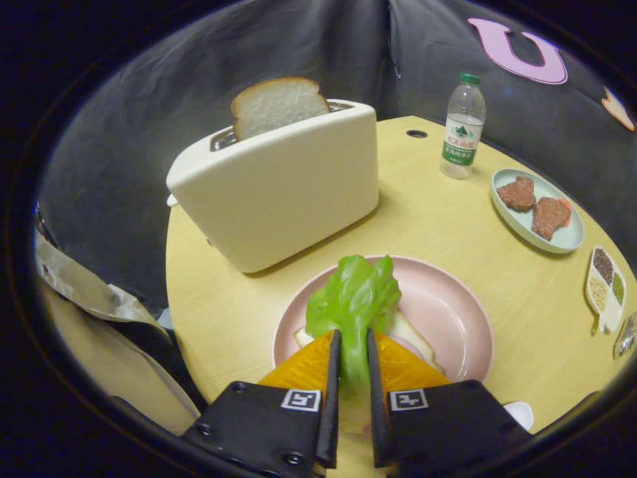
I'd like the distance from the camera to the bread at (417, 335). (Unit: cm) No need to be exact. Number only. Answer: 16
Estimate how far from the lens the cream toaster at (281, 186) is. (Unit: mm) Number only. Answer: 192
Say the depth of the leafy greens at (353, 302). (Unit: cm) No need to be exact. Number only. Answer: 14
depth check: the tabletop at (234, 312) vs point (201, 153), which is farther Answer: tabletop at (234, 312)
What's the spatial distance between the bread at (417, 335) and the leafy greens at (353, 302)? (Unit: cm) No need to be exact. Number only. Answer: 8
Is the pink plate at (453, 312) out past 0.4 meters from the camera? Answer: No.
